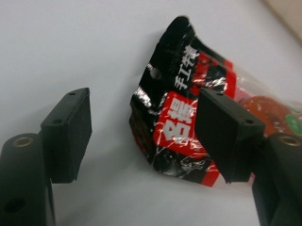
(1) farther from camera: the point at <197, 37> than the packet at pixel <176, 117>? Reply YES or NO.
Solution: YES
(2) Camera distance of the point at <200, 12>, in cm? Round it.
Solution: 21
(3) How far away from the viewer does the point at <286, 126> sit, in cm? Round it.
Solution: 15
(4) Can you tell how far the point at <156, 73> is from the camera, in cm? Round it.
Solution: 14
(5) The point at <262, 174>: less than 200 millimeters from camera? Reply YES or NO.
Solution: YES
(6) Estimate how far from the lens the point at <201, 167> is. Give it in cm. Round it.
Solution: 13
